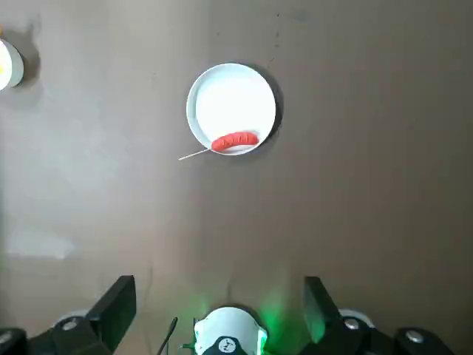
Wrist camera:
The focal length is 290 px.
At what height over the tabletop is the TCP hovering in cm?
48.4 cm
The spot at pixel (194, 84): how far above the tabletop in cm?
1.9 cm
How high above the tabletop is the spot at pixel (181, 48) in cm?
0.0 cm
